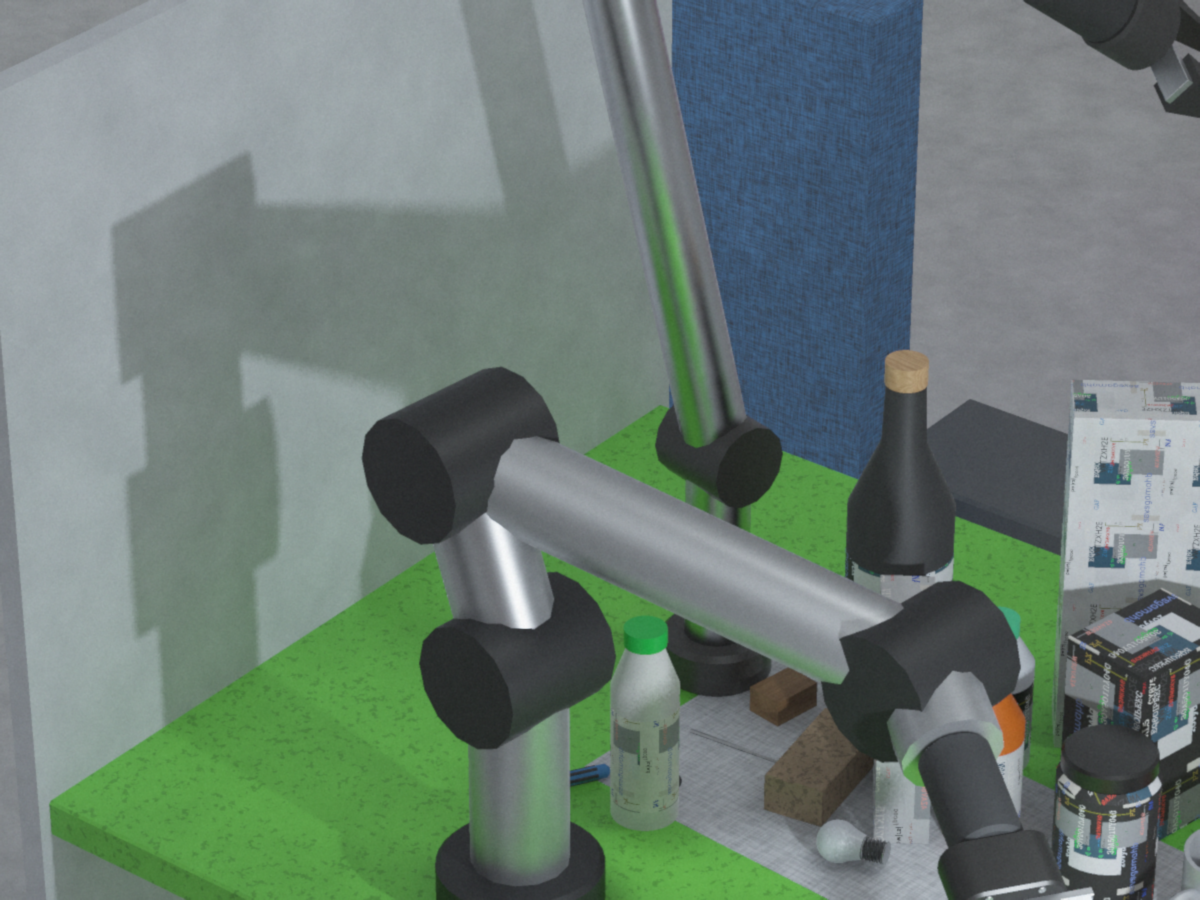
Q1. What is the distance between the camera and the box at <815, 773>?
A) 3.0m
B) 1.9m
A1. A

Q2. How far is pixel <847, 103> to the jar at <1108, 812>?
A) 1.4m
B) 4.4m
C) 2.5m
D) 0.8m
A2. A

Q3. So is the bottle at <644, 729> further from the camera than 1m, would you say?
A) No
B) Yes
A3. B

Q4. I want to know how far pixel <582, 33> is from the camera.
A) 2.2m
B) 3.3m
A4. B

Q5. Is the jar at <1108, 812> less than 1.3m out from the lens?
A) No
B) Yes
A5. A

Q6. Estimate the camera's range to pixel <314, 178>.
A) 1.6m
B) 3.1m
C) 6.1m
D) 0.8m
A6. B

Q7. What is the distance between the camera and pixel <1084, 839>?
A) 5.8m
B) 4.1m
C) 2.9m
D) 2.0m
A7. C

